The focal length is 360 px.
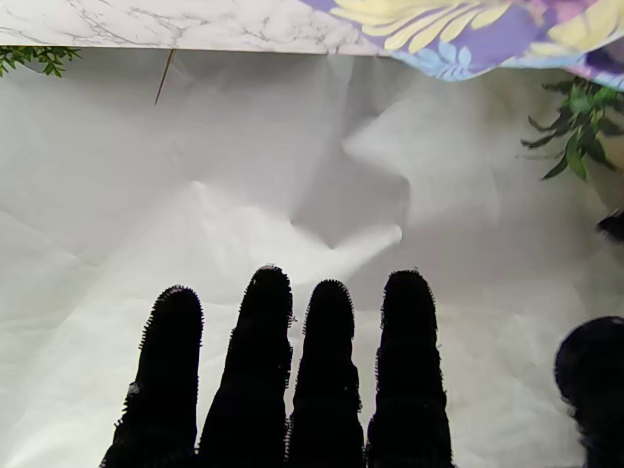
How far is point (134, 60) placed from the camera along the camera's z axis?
1.871 ft

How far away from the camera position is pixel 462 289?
859mm

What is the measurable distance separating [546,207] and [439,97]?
0.396m

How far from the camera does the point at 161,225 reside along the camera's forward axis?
23.75 inches

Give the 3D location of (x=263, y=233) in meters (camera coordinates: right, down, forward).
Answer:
(-0.095, 0.000, 0.692)

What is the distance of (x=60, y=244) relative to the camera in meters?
0.561

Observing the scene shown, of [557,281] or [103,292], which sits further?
[557,281]

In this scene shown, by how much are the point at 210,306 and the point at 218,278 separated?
0.198ft

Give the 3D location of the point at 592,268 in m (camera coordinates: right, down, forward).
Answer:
(0.683, 0.085, 0.867)

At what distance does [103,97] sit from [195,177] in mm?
186

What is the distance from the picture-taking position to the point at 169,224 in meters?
0.609

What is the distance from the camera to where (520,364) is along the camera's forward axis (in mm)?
857

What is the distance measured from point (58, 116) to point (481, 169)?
0.886m

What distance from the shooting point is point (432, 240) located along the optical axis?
88.0 cm

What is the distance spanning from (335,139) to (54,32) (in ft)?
1.632

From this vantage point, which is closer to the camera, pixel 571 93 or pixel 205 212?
pixel 205 212

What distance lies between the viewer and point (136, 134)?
0.578 meters

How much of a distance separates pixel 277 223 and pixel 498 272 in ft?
1.846

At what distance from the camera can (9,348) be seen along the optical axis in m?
0.562

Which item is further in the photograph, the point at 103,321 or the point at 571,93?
the point at 571,93

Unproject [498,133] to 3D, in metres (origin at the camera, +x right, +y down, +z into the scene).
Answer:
(0.455, -0.245, 0.875)
